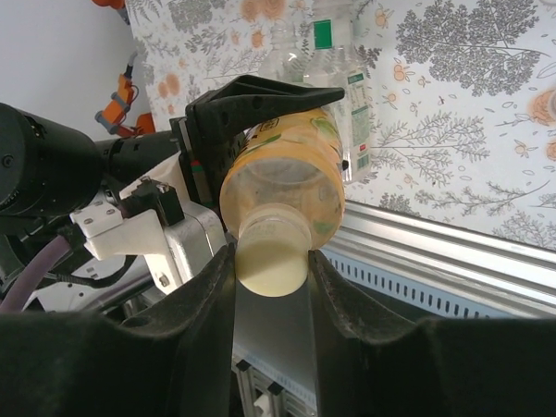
Comparing the amber bottle near x=290, y=166 and the yellowish cap near x=270, y=263, the smaller distance from the camera belongs to the yellowish cap.
The additional distance from the camera to point x=143, y=237, beyond point x=549, y=408, is 124 mm.
From the lens, point x=262, y=125 is about 226 mm away.
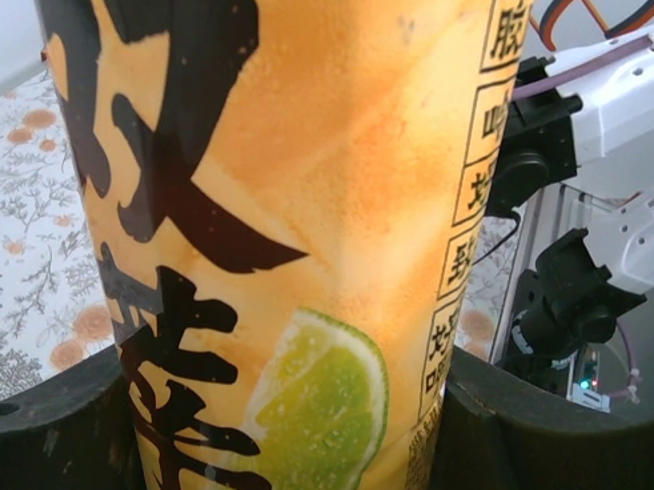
From the lens, the lime slice near x=305, y=421 is about 74 mm away.
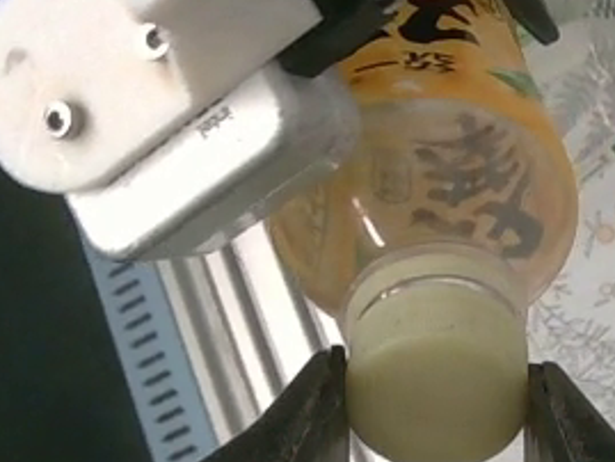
From the lens, the amber bottle near x=460, y=186 is about 163 mm away.
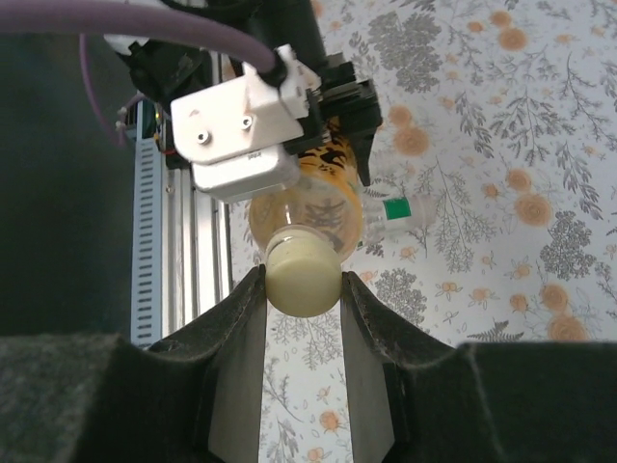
From the lens, the yellowish cap near x=303, y=275 is about 137 mm away.
